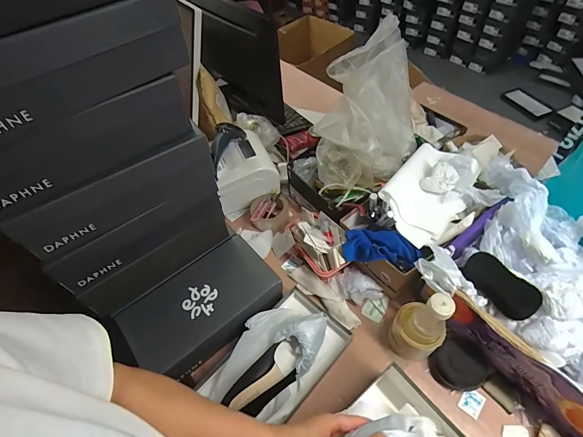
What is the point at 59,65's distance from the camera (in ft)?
1.183

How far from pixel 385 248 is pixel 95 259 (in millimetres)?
537

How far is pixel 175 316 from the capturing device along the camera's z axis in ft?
2.087

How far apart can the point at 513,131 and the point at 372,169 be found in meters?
0.671

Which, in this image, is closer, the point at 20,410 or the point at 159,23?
the point at 20,410

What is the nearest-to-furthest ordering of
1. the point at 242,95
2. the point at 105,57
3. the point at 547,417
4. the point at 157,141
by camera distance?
the point at 105,57
the point at 157,141
the point at 547,417
the point at 242,95

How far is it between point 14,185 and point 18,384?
0.965 feet

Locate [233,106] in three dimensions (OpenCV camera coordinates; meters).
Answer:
(-0.202, -0.389, 1.144)

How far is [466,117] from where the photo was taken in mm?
1185

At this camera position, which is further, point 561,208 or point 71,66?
point 561,208

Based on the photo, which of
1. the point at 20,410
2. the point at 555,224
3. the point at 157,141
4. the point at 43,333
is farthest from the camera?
the point at 555,224

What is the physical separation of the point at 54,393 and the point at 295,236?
22.21 inches

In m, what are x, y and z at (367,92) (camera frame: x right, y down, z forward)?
(0.168, -0.279, 0.730)

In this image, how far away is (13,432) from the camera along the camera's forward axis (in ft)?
0.639

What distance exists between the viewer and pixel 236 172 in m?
0.818

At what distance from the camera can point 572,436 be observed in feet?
1.802

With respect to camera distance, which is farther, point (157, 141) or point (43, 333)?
point (157, 141)

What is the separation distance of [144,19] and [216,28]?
566 mm

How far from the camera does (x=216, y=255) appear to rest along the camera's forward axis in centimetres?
71.8

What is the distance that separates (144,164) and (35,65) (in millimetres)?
170

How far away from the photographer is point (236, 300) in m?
0.654

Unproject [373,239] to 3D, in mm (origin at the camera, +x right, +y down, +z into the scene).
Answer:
(175, 46, 697)

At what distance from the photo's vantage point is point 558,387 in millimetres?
515
